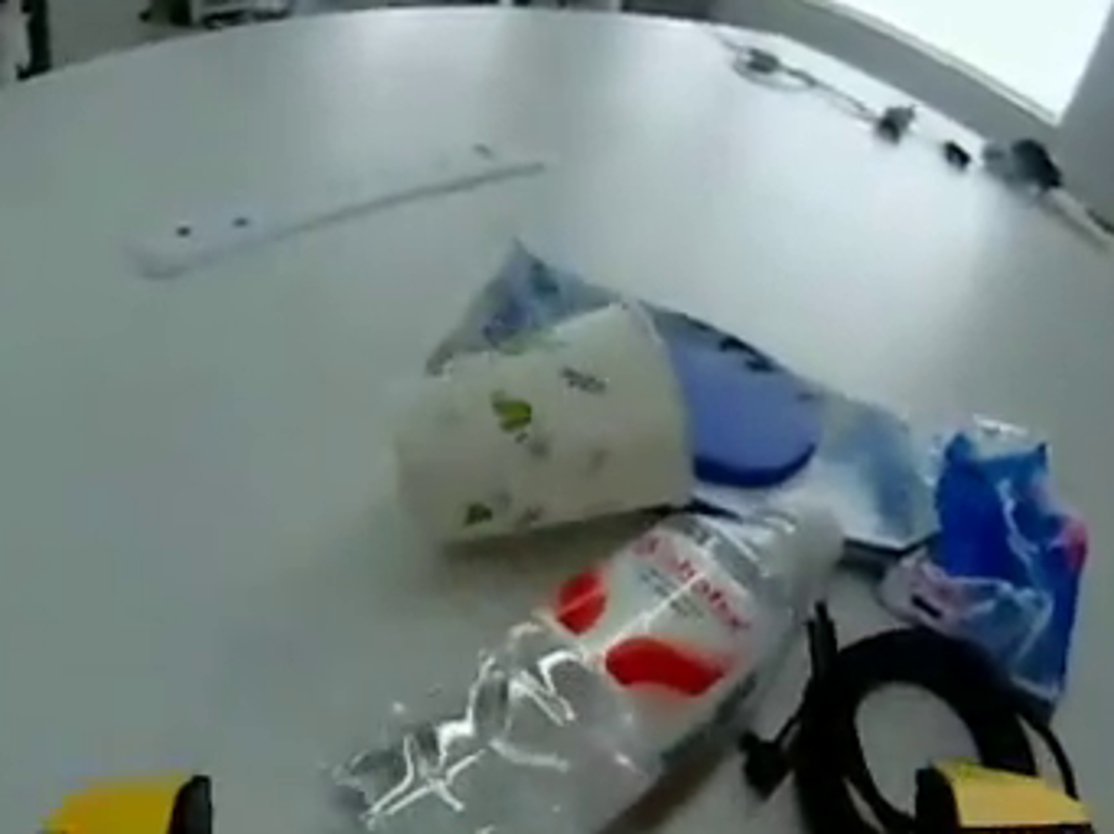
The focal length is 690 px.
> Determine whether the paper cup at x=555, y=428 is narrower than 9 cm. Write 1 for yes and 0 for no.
1
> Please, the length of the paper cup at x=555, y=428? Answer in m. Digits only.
0.081
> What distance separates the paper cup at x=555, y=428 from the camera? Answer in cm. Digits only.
19.1
